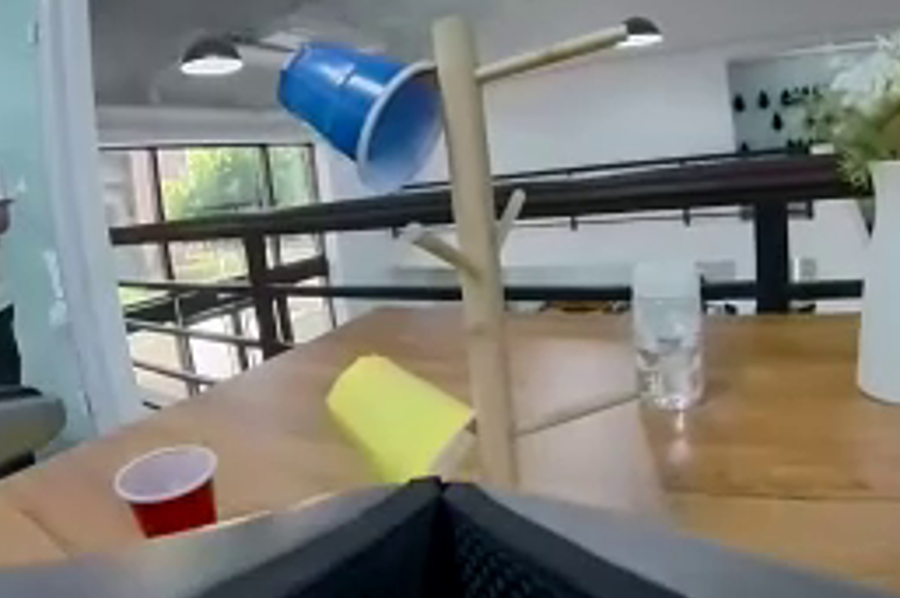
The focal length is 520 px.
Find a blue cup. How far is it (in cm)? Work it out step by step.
Location: (376, 106)
Edges: (327, 142), (402, 64)
Size in the image = √((402 - 327)² + (142 - 64)²) = 108 px
Actual size ≈ 5.3 cm
Depth = focal length × actual size / size in the image = 520 × 5.3 / 108 = 25.5 cm
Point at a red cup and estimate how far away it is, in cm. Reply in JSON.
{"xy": [187, 498], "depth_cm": 30.4}
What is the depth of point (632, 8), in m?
5.706
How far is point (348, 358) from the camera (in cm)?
77.0
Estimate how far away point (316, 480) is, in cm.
44.2
